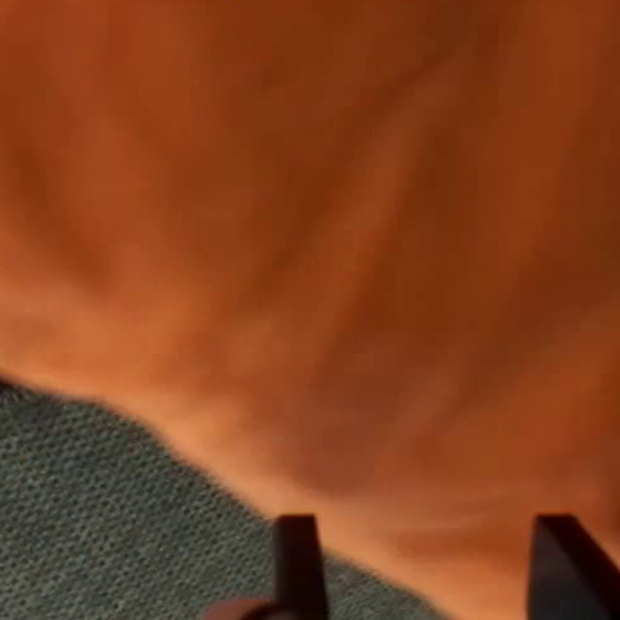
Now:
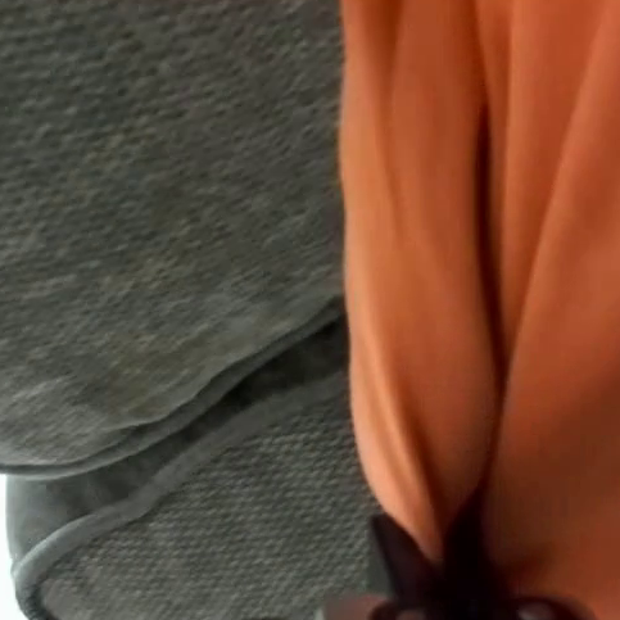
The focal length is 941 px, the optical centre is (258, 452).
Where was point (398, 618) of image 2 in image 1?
on the gripper
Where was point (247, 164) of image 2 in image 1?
out of view
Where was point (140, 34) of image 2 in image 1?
out of view
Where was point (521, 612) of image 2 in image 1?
on the gripper
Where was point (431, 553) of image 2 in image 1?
on the gripper
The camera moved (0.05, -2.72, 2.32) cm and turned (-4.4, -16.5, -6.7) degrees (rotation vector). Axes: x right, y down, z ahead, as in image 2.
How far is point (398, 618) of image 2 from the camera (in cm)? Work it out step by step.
In image 1: it moves with the camera, so can't triangulate
Depth ~ 12.7 cm
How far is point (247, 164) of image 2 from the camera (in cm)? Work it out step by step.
In image 1: out of view, so can't triangulate
Depth ~ 22.3 cm
